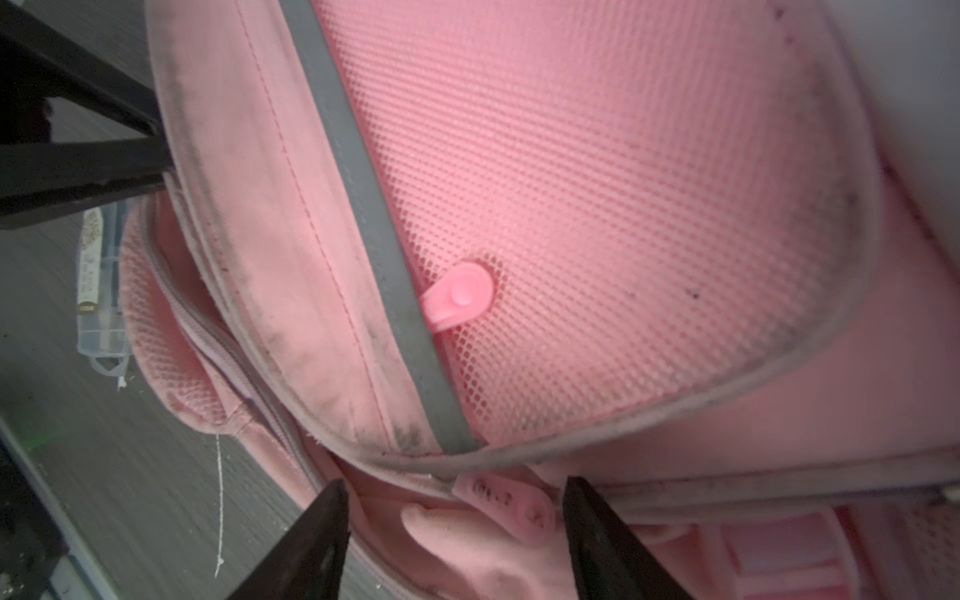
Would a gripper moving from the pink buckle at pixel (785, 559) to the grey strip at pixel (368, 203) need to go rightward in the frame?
no
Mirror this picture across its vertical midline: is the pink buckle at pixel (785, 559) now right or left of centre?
left
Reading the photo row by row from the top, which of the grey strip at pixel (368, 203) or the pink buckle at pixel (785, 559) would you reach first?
the grey strip
